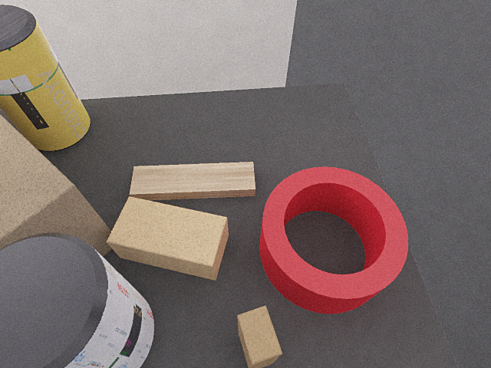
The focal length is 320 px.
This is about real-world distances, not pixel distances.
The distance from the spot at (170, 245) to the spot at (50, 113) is 7.0 inches.
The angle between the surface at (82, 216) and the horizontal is 90 deg.
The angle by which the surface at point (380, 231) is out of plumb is 0 deg.
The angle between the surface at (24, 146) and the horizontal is 0 deg.
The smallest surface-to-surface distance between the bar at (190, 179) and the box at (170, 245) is 0.6 inches.
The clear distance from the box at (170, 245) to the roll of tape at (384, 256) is 1.1 inches.
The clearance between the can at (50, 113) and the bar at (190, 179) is 3.1 inches.
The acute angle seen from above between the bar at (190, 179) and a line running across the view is 3 deg.
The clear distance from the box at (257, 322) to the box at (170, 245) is 1.8 inches.
